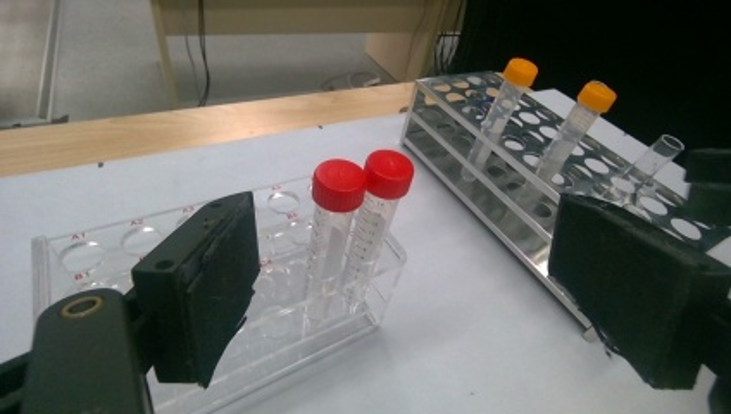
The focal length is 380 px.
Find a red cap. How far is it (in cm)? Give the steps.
Position in the image: (338, 180)
Edge pixels: (312, 185), (364, 185)
Size in pixels = 364 - 312 = 52 px
Real size ~ 2.0 cm
Distance = focal length * real size / size in pixels = 380 * 2.0 / 52 = 14.6 cm
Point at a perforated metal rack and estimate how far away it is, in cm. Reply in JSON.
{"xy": [509, 197], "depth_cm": 28.8}
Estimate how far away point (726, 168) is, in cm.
24.3
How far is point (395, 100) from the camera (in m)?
0.507
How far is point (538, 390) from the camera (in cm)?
22.8
